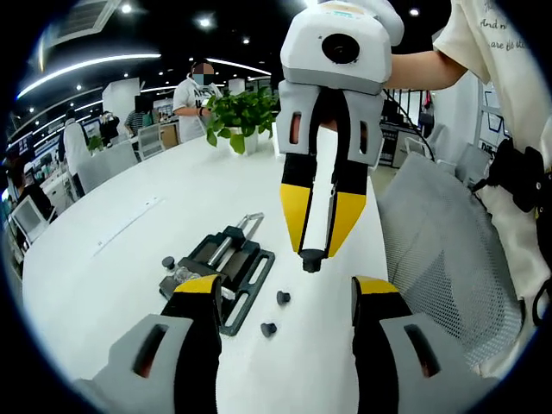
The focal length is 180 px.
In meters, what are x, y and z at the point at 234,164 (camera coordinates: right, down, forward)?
(-0.183, -0.141, 0.668)

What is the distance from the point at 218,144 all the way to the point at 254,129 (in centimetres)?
39.4

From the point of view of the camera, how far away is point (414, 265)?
0.21 meters

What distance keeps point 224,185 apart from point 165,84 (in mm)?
5812

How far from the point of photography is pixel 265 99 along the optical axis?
64.7 centimetres

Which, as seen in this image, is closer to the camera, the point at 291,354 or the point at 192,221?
the point at 291,354

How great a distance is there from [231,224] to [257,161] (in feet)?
1.27

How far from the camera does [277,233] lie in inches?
13.10

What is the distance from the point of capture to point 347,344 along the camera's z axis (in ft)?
0.50

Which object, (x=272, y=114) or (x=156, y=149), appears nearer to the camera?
(x=272, y=114)

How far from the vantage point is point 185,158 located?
80.0 cm

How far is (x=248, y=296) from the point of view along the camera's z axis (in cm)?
21.4

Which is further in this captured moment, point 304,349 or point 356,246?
point 356,246

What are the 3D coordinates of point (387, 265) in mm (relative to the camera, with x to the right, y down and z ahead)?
(189, 115, 273)

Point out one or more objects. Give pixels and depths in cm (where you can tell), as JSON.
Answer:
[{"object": "grey mesh chair", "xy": [440, 232]}, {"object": "potted plant", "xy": [241, 113], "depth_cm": 64.0}, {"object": "vise", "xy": [219, 264], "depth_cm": 23.2}]

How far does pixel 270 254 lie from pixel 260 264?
0.02m

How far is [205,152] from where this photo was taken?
0.86 metres

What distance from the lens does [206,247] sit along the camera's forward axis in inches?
10.49
